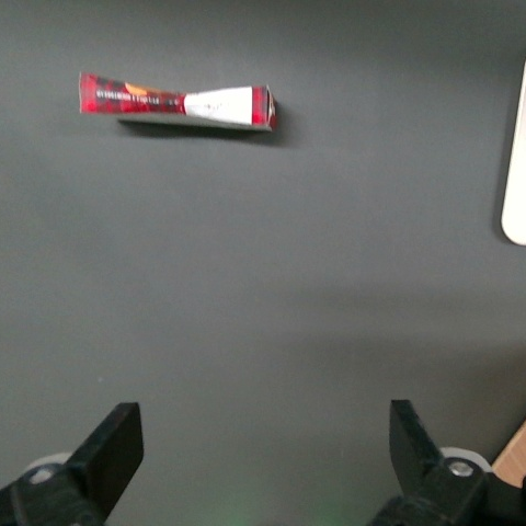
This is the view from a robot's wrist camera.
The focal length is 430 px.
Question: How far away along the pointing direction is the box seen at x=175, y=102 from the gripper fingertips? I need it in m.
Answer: 0.332

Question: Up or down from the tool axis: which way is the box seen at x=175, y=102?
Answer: up

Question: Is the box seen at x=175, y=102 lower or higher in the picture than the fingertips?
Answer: higher

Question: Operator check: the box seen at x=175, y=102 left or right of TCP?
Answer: left

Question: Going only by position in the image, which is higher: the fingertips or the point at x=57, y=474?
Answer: the fingertips

